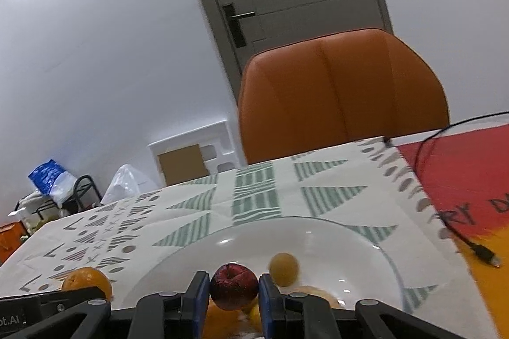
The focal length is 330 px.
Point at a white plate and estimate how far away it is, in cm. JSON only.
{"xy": [340, 261], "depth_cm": 23.2}
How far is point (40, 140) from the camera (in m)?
1.821
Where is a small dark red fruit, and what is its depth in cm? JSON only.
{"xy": [232, 284], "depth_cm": 12.5}
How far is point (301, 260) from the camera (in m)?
0.256
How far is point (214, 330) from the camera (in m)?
0.211
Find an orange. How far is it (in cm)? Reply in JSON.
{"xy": [86, 276], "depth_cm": 20.1}
